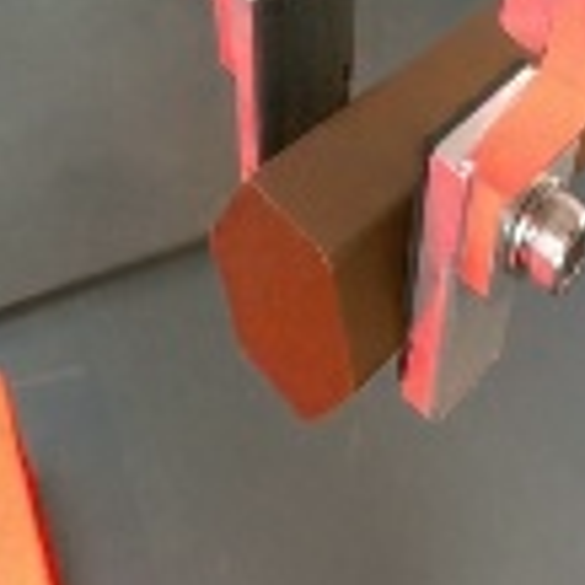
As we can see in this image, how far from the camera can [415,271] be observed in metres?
0.132

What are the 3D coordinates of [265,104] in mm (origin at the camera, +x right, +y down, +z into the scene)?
(-4, -23, 144)

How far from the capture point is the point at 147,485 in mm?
317

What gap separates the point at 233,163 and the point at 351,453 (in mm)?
110

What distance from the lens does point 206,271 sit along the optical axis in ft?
1.220

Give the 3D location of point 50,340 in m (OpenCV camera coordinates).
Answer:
(-0.099, 0.016, 0.349)

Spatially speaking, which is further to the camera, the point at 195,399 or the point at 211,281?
the point at 211,281

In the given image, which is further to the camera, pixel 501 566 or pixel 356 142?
pixel 501 566

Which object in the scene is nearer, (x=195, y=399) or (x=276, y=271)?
(x=276, y=271)

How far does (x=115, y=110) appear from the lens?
35.5cm

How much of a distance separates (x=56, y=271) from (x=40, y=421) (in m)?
0.050

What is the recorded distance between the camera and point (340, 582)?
30.1cm

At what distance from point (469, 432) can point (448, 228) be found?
0.233 m

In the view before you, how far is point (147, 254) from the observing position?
1.195 feet

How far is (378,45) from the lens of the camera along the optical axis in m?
0.389

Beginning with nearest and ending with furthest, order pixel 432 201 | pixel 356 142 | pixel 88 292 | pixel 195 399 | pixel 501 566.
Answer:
1. pixel 432 201
2. pixel 356 142
3. pixel 501 566
4. pixel 195 399
5. pixel 88 292

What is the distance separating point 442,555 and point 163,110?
0.584 feet

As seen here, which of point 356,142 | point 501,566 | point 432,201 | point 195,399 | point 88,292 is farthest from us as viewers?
point 88,292

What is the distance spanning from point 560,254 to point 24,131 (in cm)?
27.7

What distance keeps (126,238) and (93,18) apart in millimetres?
66

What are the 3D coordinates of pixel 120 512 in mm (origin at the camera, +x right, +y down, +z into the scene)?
(-64, 62, 310)

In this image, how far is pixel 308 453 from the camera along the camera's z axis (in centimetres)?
32.8

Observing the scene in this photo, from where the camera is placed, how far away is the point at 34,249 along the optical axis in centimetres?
34.9
